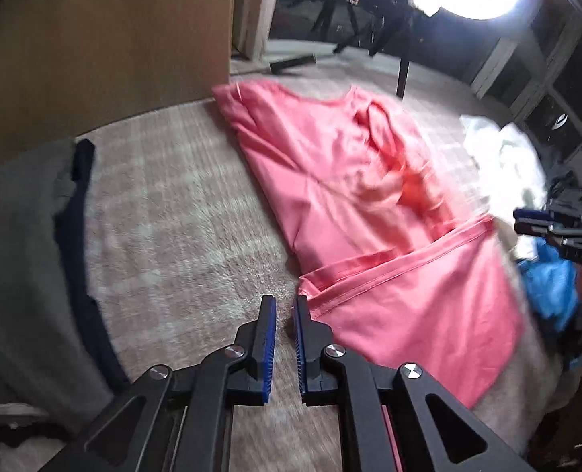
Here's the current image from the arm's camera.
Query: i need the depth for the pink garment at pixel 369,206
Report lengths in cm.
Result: 20.4 centimeters
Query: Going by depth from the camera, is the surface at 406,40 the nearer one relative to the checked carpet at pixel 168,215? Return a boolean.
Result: false
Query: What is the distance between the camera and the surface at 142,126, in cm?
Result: 22.1 centimeters
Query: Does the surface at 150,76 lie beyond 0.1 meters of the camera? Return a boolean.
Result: true
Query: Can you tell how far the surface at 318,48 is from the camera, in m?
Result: 0.366 meters
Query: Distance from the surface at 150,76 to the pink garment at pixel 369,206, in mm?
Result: 257 millimeters
